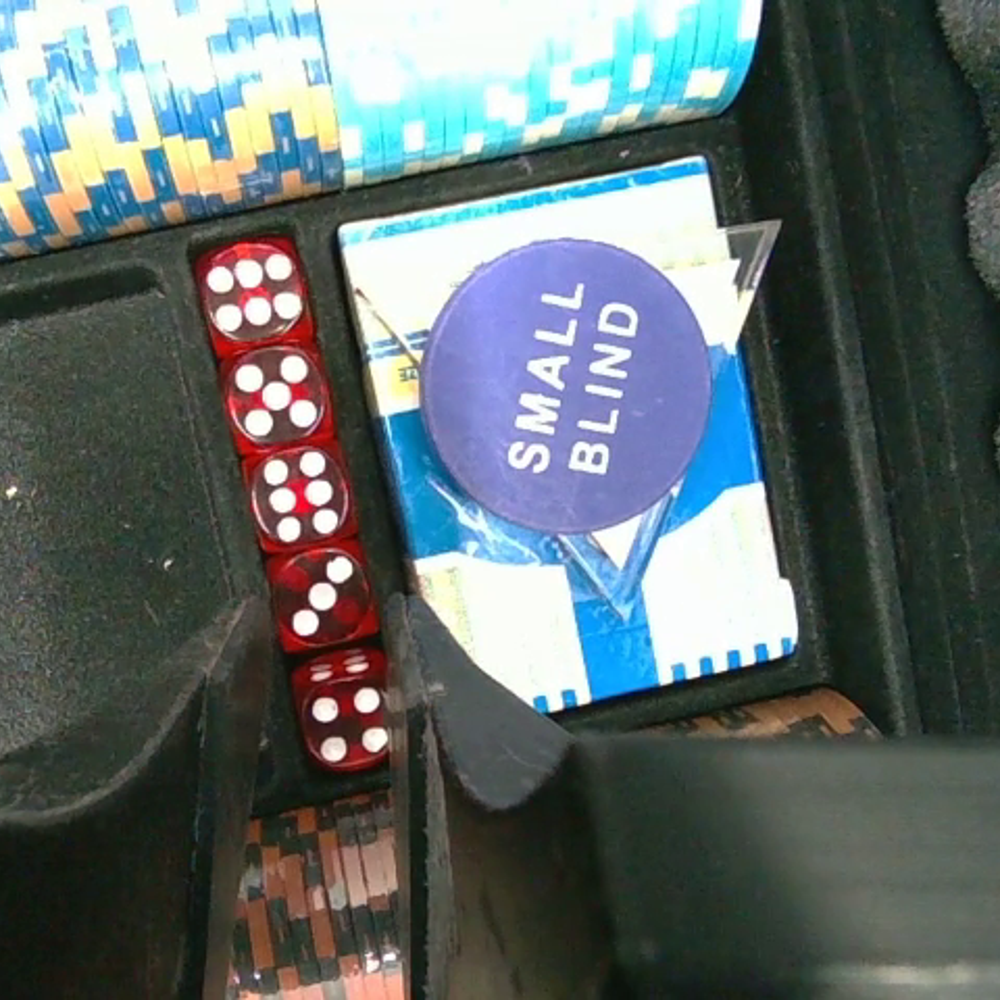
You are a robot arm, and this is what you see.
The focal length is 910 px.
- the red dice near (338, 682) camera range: 15.9 cm
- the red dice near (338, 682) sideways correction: 0.3 cm to the right
